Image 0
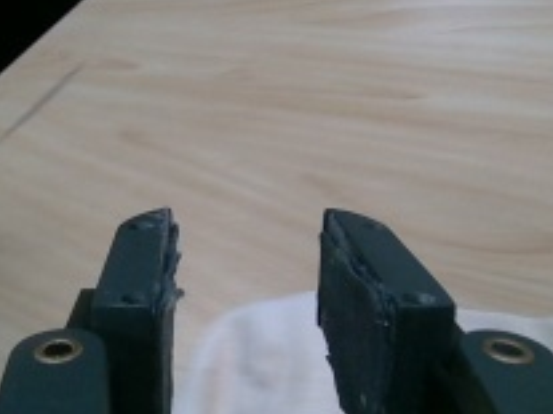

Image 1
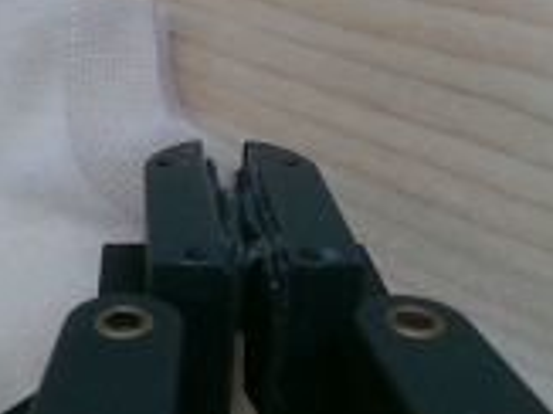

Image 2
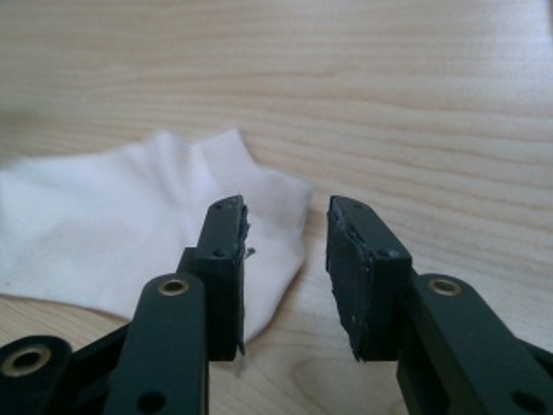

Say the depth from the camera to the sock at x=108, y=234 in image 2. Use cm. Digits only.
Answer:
16.7
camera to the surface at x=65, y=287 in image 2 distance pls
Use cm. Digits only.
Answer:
15.7
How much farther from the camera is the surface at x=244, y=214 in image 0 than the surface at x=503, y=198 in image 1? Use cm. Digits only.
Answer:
11.9
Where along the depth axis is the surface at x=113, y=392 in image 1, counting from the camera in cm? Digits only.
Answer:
6.0
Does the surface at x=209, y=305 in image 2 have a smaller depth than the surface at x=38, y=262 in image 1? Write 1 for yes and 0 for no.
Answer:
1
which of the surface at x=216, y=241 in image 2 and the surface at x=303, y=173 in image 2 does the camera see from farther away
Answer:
surface at x=303, y=173 in image 2
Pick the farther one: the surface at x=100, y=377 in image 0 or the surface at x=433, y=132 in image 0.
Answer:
surface at x=433, y=132 in image 0
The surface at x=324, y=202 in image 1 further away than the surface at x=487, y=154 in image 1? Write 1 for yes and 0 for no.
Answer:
0
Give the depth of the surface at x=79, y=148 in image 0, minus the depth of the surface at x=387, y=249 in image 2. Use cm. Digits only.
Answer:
24.0
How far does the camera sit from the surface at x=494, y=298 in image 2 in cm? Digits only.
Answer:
11.1
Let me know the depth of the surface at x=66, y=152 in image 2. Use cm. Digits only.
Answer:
20.9
